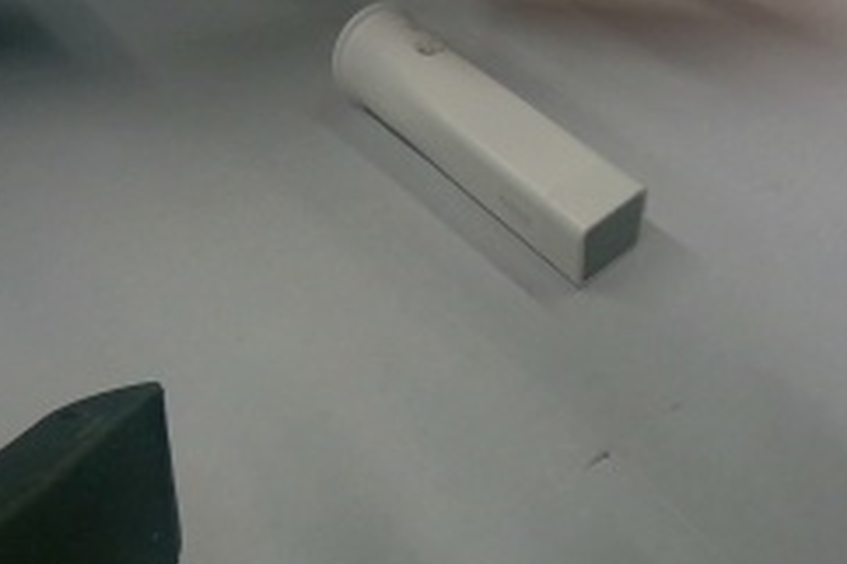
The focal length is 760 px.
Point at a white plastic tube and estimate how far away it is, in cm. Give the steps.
Location: (551, 187)
Edges: (457, 180), (516, 97)
Span in the image = √((516 − 457)² + (180 − 97)²) = 102 px
Actual span ≈ 2.3 cm
Distance = focal length × actual span / span in the image = 760 × 2.3 / 102 = 17.1 cm
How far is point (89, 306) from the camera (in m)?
0.184
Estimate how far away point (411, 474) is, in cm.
15.0
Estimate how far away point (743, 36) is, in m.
0.207
